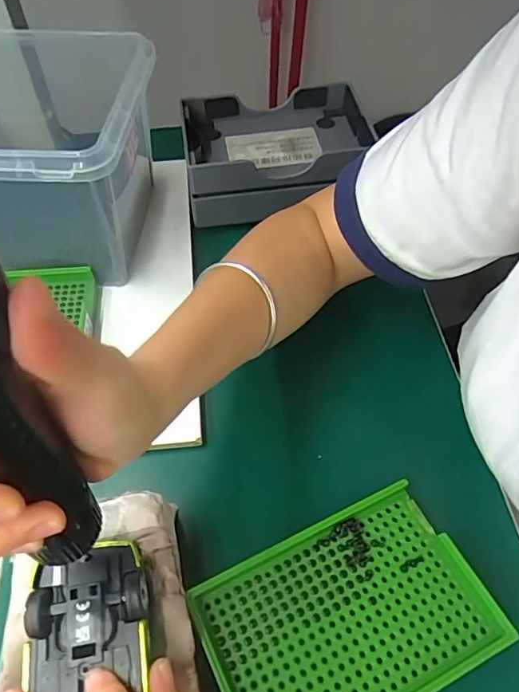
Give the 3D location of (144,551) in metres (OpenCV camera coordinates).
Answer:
(-0.060, 0.106, 0.252)

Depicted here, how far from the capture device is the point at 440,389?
13.46 inches

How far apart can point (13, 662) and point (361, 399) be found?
0.25 m

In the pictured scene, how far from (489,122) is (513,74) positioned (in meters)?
0.02

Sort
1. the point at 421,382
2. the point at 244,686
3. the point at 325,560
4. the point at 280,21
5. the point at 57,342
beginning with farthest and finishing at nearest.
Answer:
the point at 280,21, the point at 421,382, the point at 325,560, the point at 244,686, the point at 57,342

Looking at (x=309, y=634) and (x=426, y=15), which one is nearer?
(x=309, y=634)

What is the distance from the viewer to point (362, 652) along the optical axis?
243mm

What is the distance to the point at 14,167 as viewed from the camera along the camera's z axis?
0.29 m

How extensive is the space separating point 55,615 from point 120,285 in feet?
0.81

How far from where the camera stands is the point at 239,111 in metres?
0.46

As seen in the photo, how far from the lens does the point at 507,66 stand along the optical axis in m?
0.22

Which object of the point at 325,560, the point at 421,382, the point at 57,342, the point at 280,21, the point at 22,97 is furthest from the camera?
the point at 280,21

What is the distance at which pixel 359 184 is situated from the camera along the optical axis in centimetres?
29.7

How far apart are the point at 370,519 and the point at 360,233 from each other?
0.17 meters

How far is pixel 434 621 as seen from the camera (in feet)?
0.83

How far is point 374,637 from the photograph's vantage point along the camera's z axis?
24.7 cm

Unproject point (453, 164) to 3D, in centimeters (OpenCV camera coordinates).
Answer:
(9.0, -8.4, 24.8)

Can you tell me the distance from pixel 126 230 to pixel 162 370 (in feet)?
0.70

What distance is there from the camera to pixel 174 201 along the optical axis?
1.501 ft

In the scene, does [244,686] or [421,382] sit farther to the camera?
[421,382]

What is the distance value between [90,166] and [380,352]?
21.8 cm

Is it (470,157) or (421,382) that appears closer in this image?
(470,157)

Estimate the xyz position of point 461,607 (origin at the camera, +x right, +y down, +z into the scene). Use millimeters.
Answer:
(103, 134, 256)
